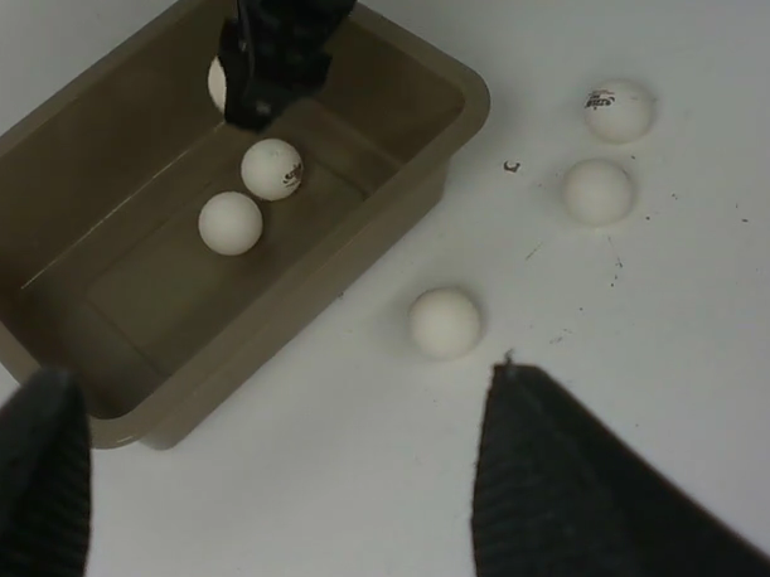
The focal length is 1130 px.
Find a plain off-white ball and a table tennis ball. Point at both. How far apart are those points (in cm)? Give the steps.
Plain off-white ball: pixel (445, 319), depth ≈ 61.9 cm
Table tennis ball: pixel (232, 218), depth ≈ 69.4 cm
Offset in the image plane ≈ 12.8 cm
Depth offset = 69.4 − 61.9 = 7.5 cm
Straight-line distance = √(offset in the image plane² + depth offset²) = √(12.8² + 7.5²) = 14.8 cm
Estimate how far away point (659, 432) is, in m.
0.589
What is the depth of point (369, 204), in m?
0.610
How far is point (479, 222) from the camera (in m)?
0.697
